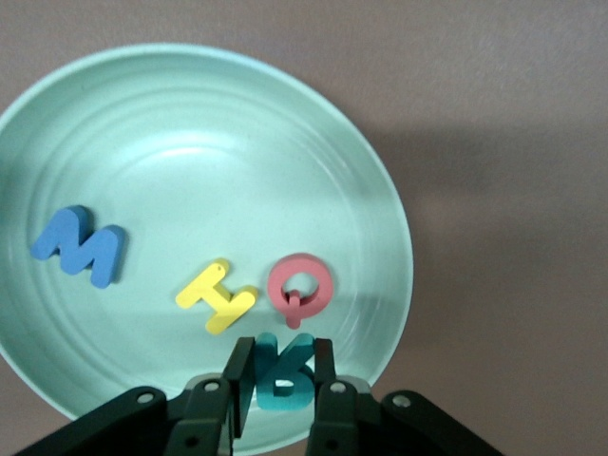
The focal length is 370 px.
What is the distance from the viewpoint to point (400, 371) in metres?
0.210

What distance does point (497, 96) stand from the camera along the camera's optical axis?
0.169 m

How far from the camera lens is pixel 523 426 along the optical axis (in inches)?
8.80

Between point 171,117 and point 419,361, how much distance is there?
18.2cm

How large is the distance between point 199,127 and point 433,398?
7.76 inches

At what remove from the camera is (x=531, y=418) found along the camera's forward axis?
0.728 ft

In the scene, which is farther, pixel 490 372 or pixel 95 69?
pixel 490 372

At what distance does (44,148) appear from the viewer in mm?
162

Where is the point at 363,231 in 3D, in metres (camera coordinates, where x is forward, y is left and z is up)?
(0.178, -0.027, 0.000)

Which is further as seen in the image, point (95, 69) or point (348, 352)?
point (348, 352)

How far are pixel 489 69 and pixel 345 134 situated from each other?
7.8cm

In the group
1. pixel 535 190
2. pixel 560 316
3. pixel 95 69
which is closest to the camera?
pixel 95 69

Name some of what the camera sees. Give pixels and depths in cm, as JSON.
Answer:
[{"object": "teal letter", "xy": [281, 372], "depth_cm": 15.0}, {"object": "green plate", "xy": [380, 180], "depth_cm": 15.2}]

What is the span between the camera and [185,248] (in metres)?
0.184

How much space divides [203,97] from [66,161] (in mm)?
71

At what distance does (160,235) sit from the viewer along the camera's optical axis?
0.182 metres

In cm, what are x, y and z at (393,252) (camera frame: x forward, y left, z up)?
(16.6, -3.9, -0.9)

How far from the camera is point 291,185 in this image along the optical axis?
0.575 feet
